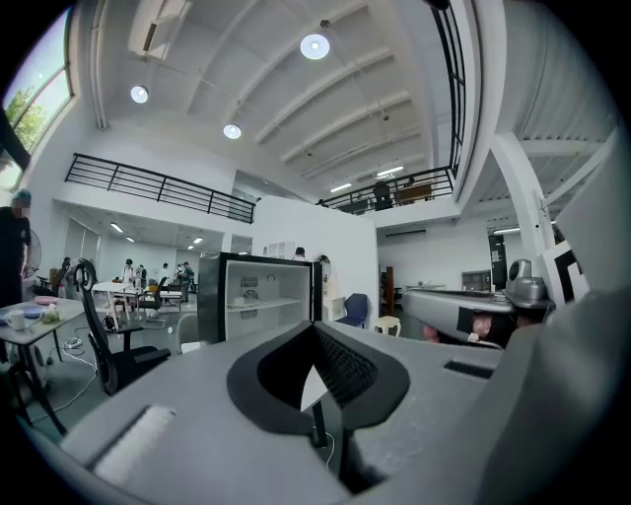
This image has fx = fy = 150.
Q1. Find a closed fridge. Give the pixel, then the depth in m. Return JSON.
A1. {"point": null, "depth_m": null}

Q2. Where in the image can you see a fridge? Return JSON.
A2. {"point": [256, 297]}

